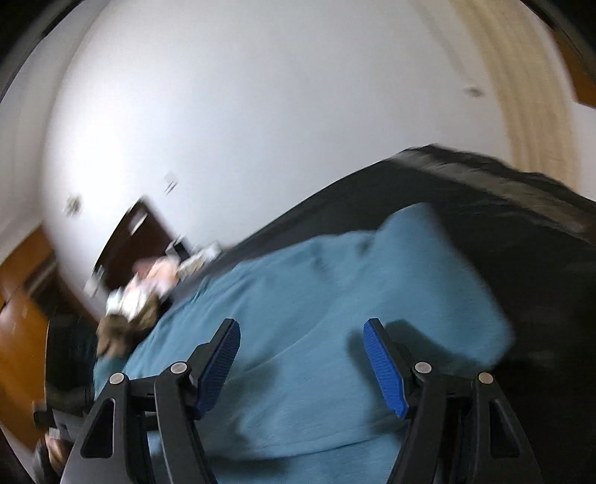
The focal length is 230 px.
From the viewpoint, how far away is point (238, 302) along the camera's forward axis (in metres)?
0.322

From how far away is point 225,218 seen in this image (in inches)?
46.13

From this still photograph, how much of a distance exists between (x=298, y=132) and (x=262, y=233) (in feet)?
1.888

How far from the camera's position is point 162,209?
48.23 inches

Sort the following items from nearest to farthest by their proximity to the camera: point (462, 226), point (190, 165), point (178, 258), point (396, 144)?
point (462, 226) < point (396, 144) < point (190, 165) < point (178, 258)

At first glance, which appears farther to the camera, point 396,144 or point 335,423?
point 396,144

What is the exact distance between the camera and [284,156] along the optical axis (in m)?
0.921

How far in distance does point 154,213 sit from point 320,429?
154.1cm

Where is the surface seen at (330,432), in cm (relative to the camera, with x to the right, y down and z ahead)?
(1.9, 10.6, 11.4)

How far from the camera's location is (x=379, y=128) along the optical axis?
30.27 inches

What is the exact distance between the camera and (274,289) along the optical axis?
0.960 feet

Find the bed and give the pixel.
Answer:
[522,209]

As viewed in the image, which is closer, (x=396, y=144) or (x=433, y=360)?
(x=433, y=360)

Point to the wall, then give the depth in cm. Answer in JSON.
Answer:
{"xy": [261, 112], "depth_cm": 81.8}

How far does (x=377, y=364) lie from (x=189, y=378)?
0.078m

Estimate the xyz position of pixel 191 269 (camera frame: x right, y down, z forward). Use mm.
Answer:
(-536, 35, 1057)

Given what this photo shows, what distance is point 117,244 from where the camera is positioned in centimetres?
149.3

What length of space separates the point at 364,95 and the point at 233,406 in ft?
3.238

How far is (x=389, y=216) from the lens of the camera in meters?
0.307
